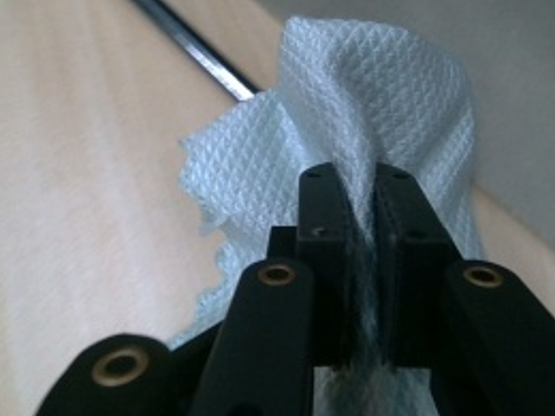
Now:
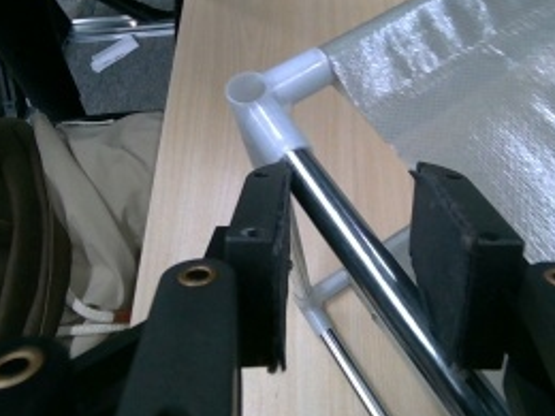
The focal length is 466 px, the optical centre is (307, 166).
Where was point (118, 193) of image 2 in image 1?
out of view
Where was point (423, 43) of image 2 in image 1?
out of view
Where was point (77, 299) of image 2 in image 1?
out of view
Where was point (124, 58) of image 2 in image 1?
out of view
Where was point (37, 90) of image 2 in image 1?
out of view
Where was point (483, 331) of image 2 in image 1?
on the gripper
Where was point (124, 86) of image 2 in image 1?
out of view
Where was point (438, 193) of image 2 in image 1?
on the gripper
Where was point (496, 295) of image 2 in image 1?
on the gripper
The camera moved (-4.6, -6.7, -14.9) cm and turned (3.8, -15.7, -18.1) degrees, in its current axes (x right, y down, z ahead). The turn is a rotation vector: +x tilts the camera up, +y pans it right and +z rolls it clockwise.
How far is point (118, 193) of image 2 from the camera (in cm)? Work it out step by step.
In image 1: out of view, so can't triangulate
Depth ≈ 41.8 cm
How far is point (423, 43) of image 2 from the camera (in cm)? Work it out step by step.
In image 1: out of view, so can't triangulate
Depth ≈ 16.6 cm
